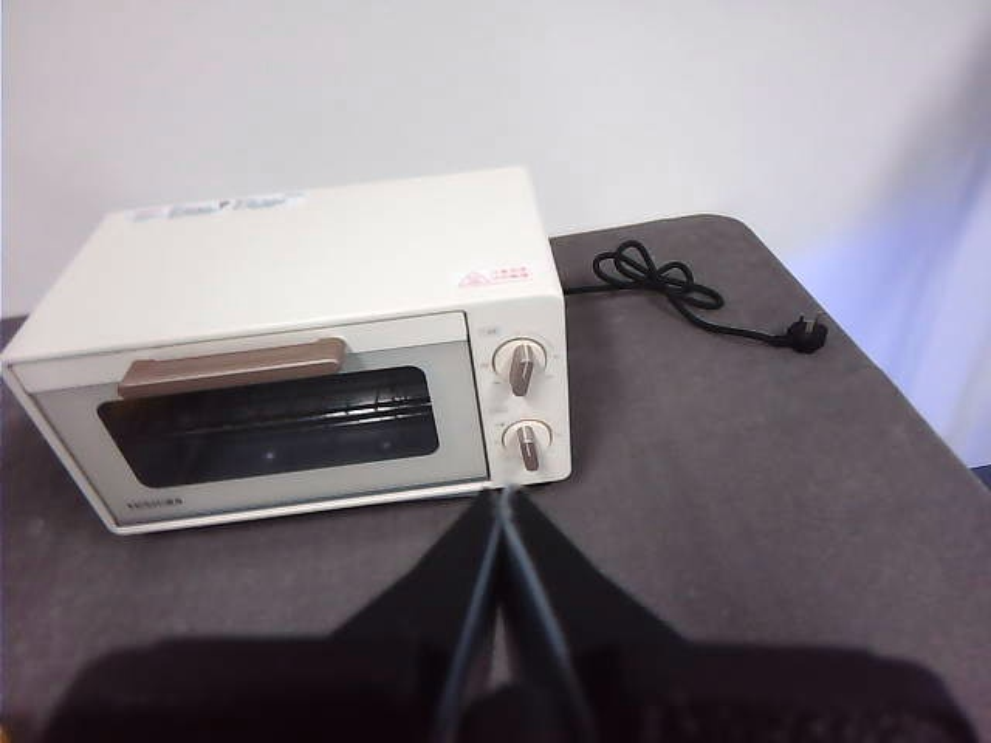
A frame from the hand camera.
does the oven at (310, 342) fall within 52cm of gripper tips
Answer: yes
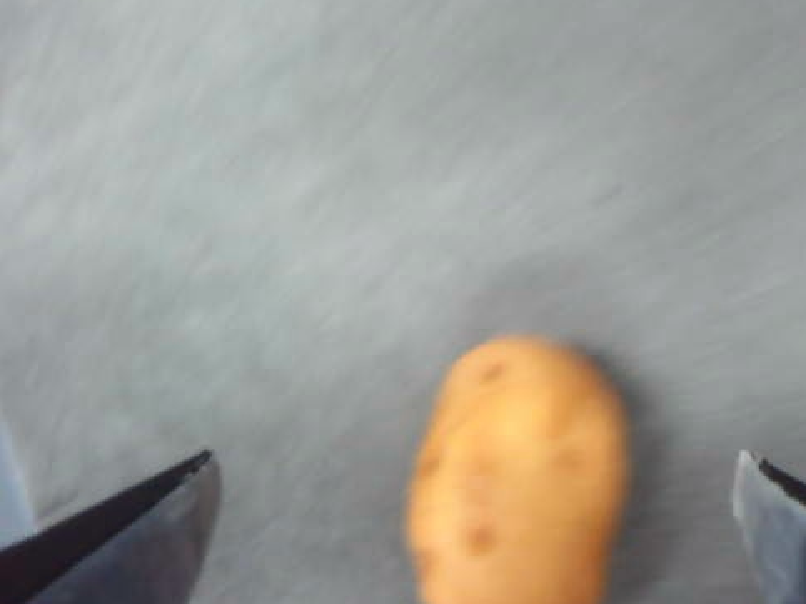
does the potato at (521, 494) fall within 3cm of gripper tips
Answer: no
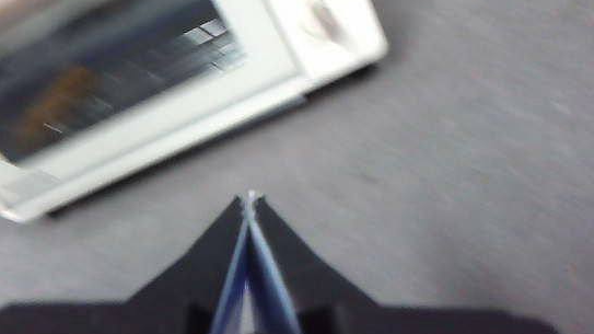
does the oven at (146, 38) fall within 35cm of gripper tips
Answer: yes
